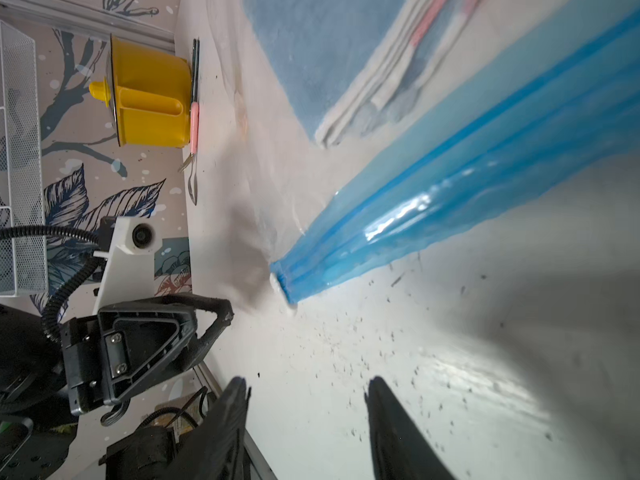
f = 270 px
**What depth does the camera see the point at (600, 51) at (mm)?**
Depth: 73mm.

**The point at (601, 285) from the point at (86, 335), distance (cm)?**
Close to 28.9cm.

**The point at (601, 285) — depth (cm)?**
The point at (601, 285) sits about 7.9cm away.

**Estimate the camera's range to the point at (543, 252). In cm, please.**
8.9cm or so.

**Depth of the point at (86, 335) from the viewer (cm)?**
19.7cm.

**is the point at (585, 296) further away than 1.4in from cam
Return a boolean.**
true

